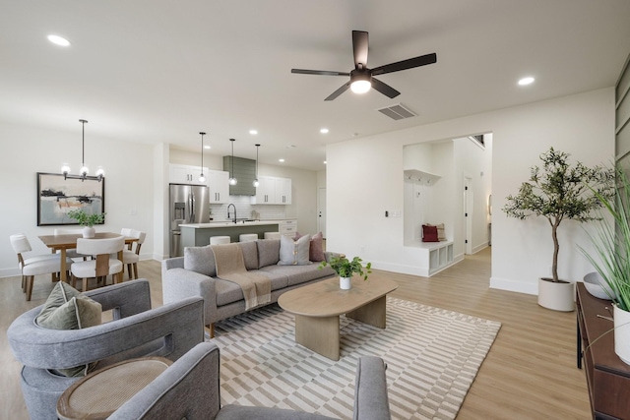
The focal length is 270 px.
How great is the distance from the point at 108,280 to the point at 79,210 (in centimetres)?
184

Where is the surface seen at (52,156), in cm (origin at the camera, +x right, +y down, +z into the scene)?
(-519, -105, 532)

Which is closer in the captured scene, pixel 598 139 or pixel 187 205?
pixel 598 139

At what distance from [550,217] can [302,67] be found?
13.1 ft

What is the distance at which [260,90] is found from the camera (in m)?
3.55

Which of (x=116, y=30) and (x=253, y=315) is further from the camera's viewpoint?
(x=253, y=315)

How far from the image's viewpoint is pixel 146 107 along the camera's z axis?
4.14 meters

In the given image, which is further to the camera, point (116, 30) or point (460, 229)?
point (460, 229)

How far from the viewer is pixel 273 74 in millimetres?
3109

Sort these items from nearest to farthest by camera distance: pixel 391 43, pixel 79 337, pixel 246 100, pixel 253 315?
pixel 79 337 → pixel 391 43 → pixel 253 315 → pixel 246 100

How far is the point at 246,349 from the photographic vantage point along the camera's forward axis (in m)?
2.47

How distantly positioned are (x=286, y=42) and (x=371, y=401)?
279 centimetres

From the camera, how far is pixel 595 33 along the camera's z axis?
2.39 m

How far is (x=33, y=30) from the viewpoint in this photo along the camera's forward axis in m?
2.34

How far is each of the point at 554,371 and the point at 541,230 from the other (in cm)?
246

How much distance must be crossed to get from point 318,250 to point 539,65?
3433 millimetres

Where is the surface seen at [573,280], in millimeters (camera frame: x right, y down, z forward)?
(3549, 973, 3699)

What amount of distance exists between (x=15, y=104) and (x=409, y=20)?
554 cm

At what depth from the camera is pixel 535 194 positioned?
12.9ft

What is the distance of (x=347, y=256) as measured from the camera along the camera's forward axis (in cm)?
620

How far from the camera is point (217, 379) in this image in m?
1.18

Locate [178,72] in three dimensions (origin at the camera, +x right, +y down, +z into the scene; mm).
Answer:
(-1550, -1567, 3062)

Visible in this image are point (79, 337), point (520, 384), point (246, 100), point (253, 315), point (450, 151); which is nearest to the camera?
point (79, 337)
